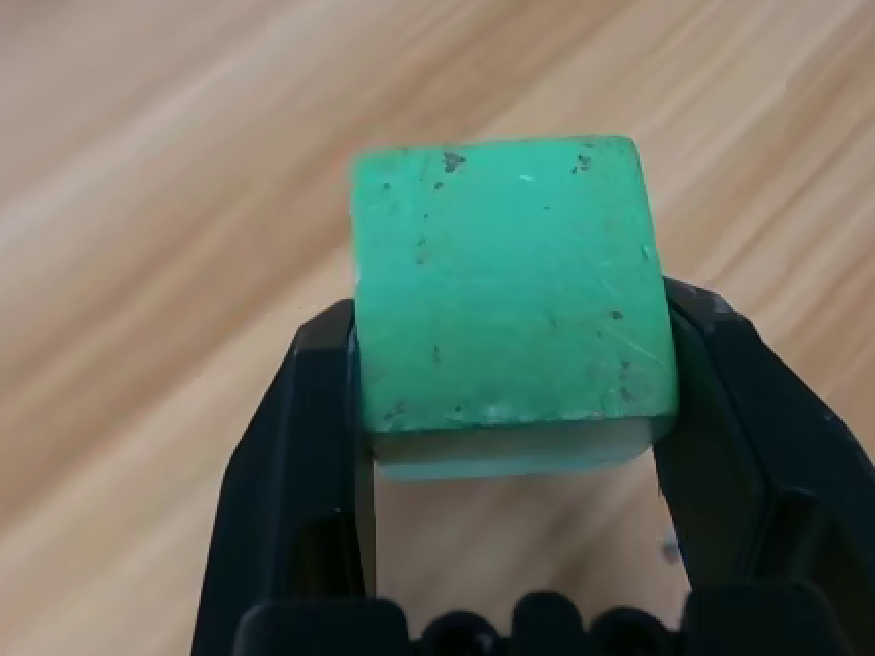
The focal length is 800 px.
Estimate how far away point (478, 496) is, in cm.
18.0
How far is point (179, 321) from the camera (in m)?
0.216
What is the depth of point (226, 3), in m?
0.286
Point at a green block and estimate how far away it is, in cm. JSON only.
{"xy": [514, 325], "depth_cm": 10.0}
